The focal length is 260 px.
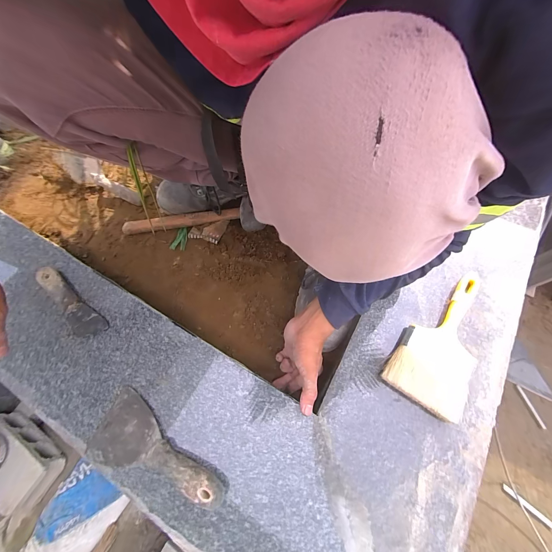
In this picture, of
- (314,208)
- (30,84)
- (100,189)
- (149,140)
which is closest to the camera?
(314,208)

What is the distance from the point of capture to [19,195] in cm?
69.0

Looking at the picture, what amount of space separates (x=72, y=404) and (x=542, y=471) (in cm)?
177.9

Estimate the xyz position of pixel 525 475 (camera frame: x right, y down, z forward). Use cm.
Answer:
(110.1, 88.2, 115.2)

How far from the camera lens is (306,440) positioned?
35.8 centimetres

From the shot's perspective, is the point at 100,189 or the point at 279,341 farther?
the point at 100,189

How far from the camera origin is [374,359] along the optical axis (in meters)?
0.394

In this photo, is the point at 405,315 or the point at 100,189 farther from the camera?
the point at 100,189

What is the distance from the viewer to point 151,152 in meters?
0.347

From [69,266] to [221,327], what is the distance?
11.98 inches

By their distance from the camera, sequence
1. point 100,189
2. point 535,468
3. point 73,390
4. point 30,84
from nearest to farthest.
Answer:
point 30,84, point 73,390, point 100,189, point 535,468

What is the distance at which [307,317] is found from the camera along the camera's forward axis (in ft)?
1.325

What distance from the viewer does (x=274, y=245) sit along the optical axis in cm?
57.5

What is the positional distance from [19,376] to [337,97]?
580 millimetres

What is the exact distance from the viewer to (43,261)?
49.3 centimetres

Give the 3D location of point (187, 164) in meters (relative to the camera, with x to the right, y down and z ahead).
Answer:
(-0.143, -0.181, 0.423)

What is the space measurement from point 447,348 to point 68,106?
529 millimetres

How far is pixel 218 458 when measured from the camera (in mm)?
357

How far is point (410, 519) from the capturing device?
0.320 m

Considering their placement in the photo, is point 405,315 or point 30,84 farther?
point 405,315

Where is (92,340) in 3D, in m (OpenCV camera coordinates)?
(-0.302, 0.106, 0.429)

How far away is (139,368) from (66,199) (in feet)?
1.796

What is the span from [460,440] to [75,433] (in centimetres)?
53.6
